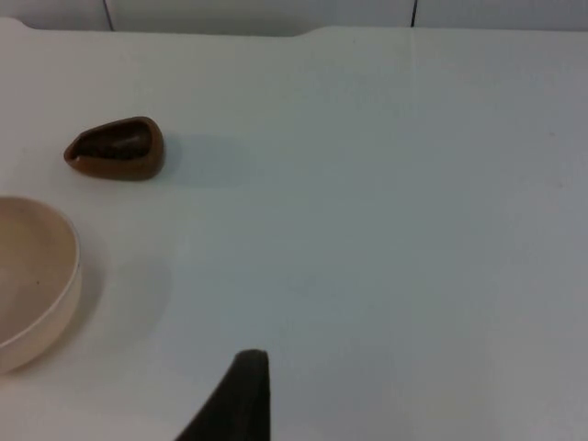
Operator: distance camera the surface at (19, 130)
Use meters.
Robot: 0.604
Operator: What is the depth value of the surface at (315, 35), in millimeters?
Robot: 714
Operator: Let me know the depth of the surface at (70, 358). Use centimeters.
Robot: 42.5
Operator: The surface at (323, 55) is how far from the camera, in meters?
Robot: 0.684
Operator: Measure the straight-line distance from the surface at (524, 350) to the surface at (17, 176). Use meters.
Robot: 0.485
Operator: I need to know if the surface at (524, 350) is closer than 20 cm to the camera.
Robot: Nope.
